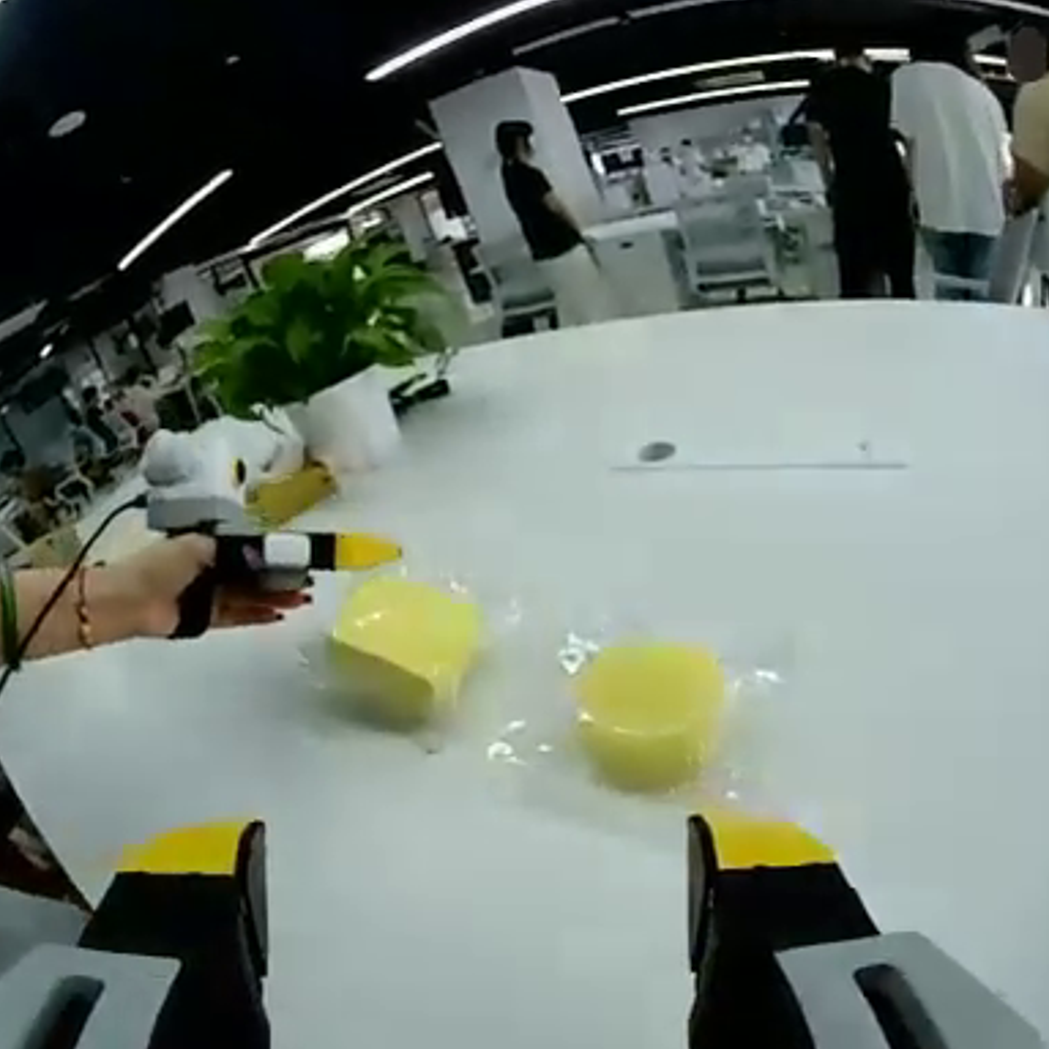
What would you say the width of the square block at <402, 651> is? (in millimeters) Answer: 91
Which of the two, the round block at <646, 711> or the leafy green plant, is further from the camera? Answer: leafy green plant
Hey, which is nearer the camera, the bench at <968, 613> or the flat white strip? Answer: bench
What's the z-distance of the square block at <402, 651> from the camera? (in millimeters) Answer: 360
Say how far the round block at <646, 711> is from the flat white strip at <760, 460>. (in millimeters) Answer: 327
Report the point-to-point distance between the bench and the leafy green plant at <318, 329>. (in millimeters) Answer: 750
